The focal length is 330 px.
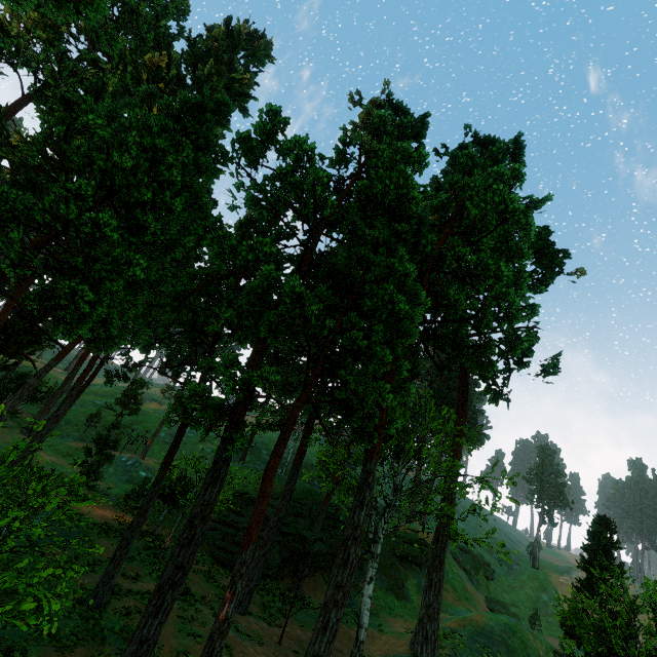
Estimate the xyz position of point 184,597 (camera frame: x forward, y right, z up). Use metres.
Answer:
(18.56, -8.15, -15.23)

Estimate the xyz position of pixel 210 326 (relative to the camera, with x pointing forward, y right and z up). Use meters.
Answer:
(13.94, -4.99, 0.07)

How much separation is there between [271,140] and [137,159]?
633cm

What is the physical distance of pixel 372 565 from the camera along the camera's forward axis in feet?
66.5

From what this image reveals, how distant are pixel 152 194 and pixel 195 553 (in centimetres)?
1387

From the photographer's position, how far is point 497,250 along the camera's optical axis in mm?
25188

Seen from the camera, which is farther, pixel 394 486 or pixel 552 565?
pixel 552 565

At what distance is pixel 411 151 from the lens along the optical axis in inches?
755

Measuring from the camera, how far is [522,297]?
115 ft

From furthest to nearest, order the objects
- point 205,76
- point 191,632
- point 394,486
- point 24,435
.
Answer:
point 205,76, point 24,435, point 394,486, point 191,632

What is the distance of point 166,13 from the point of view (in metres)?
41.8

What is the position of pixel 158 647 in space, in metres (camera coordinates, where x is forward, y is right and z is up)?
(13.43, -6.95, -13.03)

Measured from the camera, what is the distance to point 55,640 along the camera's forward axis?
1220 cm

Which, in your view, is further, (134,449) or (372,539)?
(134,449)

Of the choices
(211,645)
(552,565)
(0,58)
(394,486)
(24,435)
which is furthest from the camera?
(552,565)

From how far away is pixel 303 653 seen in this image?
19000 millimetres

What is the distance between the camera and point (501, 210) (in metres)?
21.0

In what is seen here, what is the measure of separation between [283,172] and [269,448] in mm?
55025

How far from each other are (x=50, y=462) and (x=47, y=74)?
38.0 metres

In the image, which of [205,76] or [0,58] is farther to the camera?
[205,76]

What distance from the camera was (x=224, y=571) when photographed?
25.0 m

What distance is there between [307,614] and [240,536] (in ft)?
28.7

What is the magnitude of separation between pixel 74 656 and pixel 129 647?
3.07m
